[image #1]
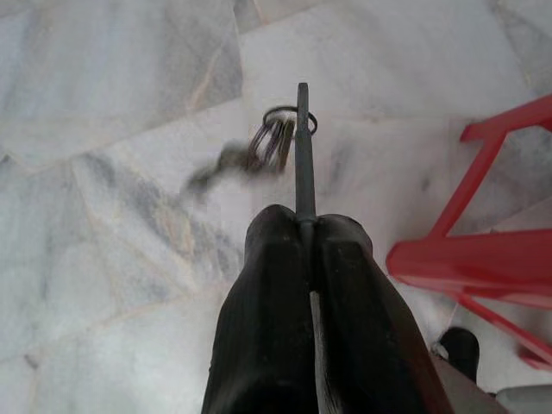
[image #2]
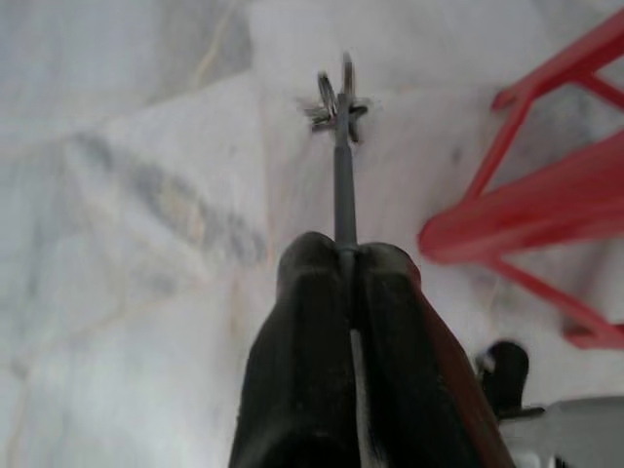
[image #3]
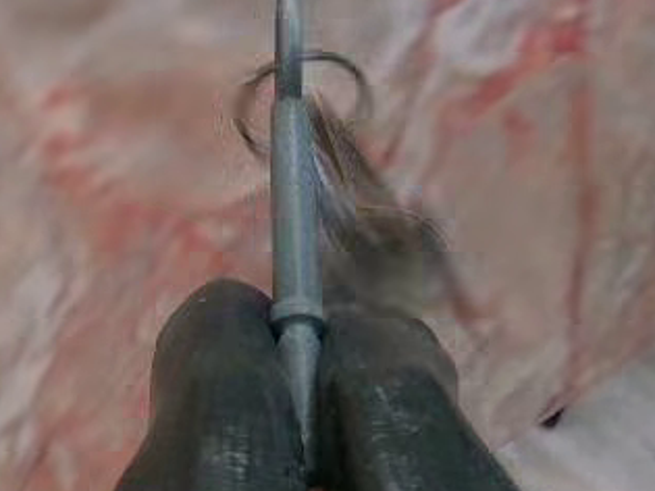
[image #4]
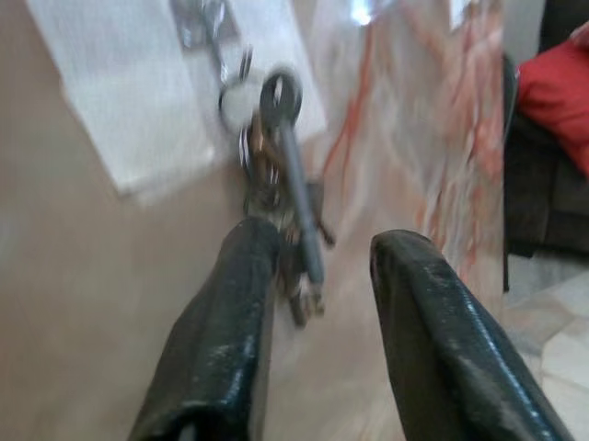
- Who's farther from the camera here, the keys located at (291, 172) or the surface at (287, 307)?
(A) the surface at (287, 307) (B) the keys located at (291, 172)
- (A) the surface at (287, 307)
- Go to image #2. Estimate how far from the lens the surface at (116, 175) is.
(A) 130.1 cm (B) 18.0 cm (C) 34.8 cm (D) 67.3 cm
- (D) 67.3 cm
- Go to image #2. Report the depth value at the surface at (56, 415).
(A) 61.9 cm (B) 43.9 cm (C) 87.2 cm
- (A) 61.9 cm
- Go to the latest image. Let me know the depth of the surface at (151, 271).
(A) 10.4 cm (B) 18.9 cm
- (A) 10.4 cm
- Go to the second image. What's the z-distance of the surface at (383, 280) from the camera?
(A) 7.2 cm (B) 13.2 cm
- (A) 7.2 cm
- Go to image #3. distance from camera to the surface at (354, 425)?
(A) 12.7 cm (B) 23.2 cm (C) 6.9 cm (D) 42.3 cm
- (C) 6.9 cm
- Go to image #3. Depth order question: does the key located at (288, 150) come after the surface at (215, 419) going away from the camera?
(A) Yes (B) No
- (A) Yes
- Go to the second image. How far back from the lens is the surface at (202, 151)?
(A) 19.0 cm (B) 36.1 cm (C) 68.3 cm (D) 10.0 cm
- (C) 68.3 cm
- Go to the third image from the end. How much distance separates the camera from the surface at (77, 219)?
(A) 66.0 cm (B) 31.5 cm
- (A) 66.0 cm
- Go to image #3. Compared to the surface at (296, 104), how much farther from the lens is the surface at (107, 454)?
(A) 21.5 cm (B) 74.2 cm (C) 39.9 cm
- (C) 39.9 cm
